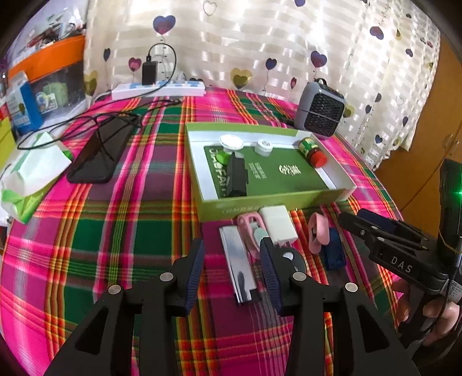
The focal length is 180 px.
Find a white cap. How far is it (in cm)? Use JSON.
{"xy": [263, 146], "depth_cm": 26.2}
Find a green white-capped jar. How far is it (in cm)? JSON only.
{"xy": [228, 144], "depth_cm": 22.0}
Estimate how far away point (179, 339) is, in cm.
10.3
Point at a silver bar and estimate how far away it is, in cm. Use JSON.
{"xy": [238, 267], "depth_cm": 14.9}
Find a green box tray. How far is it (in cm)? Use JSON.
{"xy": [289, 199], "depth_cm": 19.0}
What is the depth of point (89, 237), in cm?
13.6
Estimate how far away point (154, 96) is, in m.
0.374
